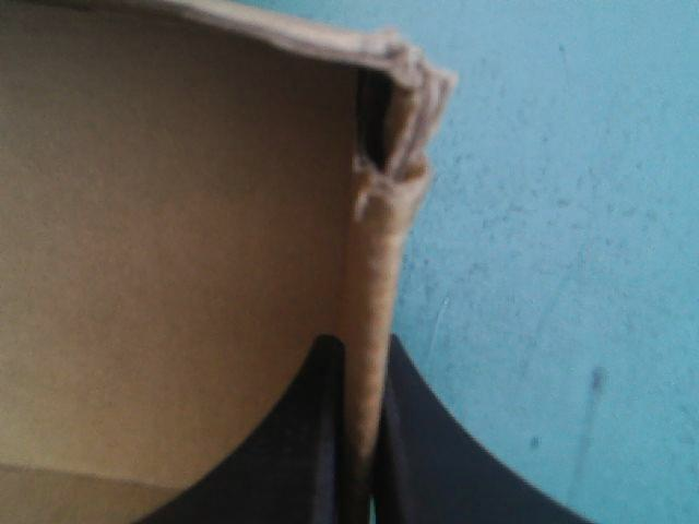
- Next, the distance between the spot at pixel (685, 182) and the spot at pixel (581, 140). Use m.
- 0.046m.
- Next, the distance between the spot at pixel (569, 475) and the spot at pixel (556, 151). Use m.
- 0.130m.
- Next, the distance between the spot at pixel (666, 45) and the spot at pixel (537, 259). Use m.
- 0.105m.
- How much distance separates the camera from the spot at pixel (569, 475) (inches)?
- 8.5in.
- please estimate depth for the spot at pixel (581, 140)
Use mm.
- 224mm.
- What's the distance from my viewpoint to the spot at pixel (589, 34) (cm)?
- 22.6cm.
